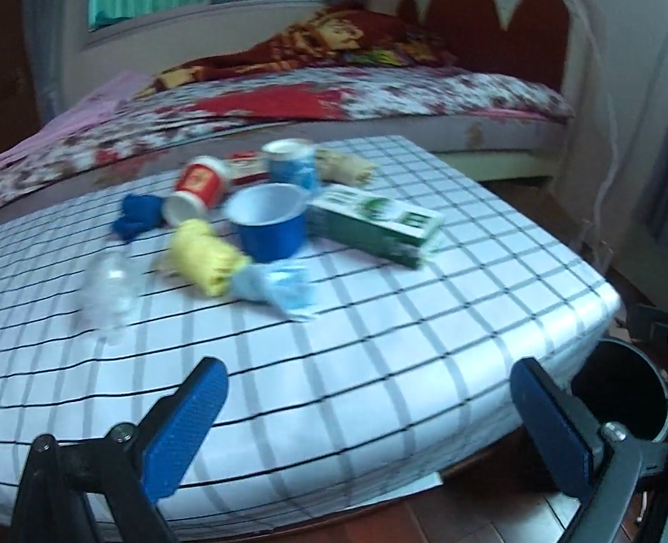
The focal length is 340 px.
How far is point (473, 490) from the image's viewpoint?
0.480 meters

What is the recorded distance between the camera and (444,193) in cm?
42.1

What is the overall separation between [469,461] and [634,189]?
922 mm

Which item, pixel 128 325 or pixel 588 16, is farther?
pixel 588 16

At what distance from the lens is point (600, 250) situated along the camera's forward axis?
78.5 cm

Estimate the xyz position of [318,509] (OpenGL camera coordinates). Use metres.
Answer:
(-0.022, -0.247, -0.285)

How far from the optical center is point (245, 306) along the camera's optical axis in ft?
0.923

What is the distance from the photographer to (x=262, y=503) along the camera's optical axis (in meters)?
0.188

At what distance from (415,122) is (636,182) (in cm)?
72.7

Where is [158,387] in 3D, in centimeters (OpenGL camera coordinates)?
(-13.2, -8.6, -21.5)

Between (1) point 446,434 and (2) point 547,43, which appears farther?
(2) point 547,43

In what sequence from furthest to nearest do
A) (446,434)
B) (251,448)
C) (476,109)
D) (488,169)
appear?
(488,169) > (476,109) > (446,434) > (251,448)

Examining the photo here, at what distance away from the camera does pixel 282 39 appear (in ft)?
4.728

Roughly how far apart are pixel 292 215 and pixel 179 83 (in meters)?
1.238

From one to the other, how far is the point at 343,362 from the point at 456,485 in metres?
0.471

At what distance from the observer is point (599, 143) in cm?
76.7

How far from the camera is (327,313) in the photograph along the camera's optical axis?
0.884 feet

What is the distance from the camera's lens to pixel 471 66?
3.904ft

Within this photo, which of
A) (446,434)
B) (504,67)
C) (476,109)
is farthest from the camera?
(504,67)

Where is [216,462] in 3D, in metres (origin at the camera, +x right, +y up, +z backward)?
(-0.076, -0.119, -0.177)

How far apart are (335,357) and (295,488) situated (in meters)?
0.098

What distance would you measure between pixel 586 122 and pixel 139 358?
4.138 ft

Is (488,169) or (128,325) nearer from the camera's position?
(128,325)
